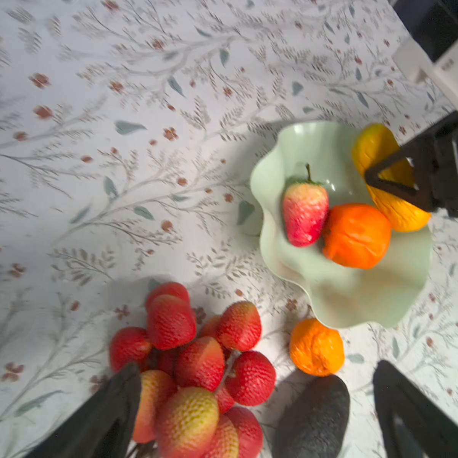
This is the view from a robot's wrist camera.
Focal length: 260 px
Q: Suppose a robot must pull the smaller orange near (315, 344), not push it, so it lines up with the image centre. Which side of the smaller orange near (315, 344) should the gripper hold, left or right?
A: left
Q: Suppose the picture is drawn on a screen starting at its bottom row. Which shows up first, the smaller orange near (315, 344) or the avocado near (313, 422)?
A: the avocado
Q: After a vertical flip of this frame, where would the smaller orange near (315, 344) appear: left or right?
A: right
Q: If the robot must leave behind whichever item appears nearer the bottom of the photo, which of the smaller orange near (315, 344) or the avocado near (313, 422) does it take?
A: the smaller orange
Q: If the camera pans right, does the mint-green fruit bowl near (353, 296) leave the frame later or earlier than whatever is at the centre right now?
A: later
